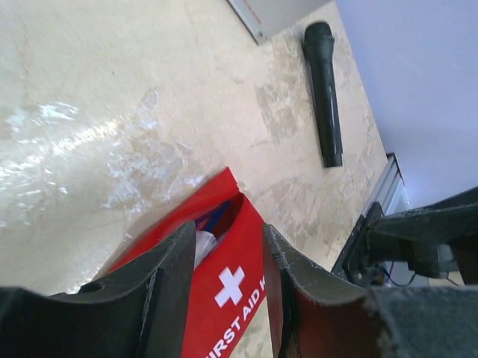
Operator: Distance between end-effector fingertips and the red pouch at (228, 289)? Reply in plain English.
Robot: approx 12 cm
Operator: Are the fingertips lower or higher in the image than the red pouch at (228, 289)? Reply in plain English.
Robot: In the image, the fingertips appear higher than the red pouch at (228, 289).
